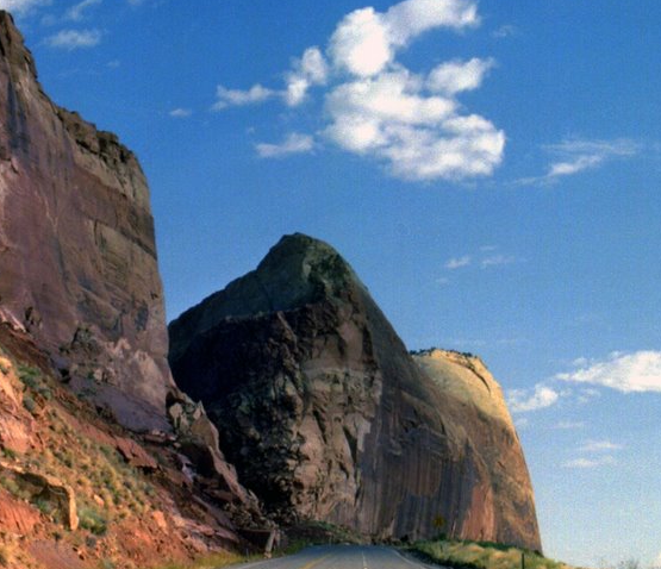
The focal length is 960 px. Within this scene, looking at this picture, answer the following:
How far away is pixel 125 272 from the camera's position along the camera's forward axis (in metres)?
59.7

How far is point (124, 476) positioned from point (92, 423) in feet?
15.8

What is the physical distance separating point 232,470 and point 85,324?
23431mm

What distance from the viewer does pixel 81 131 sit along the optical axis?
60.3 metres

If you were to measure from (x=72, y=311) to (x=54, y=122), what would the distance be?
38.0 feet

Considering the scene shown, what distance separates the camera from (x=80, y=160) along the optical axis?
57.5 m

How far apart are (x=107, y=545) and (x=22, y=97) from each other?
88.1ft

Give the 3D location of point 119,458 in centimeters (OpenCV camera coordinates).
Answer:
(-988, 816, 4513)

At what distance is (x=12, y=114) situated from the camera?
48145 mm

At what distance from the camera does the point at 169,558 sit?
128 feet

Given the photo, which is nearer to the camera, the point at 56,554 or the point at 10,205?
the point at 56,554

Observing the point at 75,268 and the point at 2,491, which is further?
the point at 75,268

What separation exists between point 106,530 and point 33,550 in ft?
24.8

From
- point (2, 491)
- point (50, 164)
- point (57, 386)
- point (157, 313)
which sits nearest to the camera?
point (2, 491)

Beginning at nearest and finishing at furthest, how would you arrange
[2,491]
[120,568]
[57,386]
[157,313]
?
[2,491], [120,568], [57,386], [157,313]

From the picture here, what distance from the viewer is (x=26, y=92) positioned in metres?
50.7

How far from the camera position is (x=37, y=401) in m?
37.0

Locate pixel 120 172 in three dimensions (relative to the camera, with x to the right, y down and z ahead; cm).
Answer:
(-1384, -744, 6318)

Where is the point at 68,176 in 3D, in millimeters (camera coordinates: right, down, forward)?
(-15021, -6187, 54859)

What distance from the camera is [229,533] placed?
182 ft

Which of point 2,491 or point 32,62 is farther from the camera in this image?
point 32,62

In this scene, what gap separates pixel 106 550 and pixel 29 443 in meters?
4.45

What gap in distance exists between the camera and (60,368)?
4721 cm
